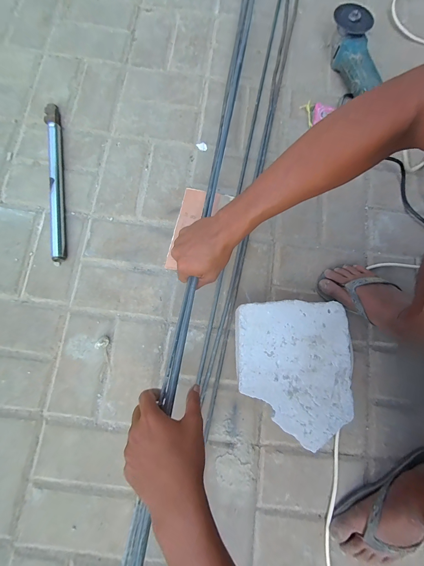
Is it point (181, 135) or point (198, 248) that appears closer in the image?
point (198, 248)

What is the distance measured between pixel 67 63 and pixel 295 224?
75.1 cm

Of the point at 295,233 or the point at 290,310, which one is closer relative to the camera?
the point at 290,310

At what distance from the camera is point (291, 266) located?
1.835ft

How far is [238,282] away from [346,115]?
343 millimetres

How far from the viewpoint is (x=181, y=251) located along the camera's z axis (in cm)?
37.8

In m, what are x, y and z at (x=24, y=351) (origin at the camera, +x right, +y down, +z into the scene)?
(-0.394, 0.143, 0.520)

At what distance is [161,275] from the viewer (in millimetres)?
551

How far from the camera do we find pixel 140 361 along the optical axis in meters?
0.51

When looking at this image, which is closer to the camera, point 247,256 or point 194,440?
point 194,440

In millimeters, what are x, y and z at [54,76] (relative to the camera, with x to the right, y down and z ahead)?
(-420, -551, 660)

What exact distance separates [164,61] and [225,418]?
3.006 feet

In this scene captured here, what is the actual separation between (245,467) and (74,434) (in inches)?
13.32

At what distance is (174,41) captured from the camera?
0.69m

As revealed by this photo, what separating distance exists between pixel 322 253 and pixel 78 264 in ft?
1.81

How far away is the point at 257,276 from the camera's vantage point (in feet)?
1.80

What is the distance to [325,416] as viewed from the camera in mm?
429

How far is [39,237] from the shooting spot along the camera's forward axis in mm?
560

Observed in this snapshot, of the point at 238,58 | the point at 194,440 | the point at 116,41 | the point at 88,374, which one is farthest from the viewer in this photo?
the point at 116,41

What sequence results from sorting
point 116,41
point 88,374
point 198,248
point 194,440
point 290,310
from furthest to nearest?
point 116,41 > point 88,374 > point 290,310 > point 198,248 > point 194,440

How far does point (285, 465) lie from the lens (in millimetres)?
485

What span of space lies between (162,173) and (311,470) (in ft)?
2.35

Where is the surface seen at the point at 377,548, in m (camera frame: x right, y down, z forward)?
(0.282, 0.453, 0.421)
